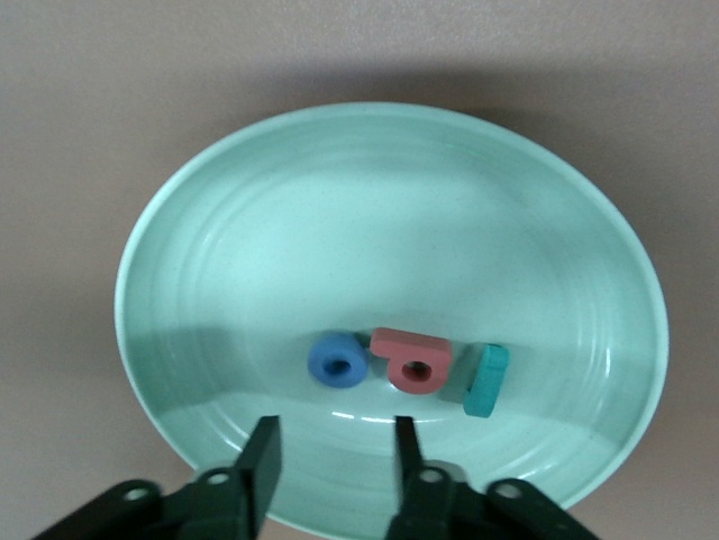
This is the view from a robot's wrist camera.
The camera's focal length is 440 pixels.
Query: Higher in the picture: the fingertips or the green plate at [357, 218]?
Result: The green plate at [357, 218]
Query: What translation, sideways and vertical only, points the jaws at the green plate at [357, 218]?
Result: Right by 9 mm, up by 82 mm
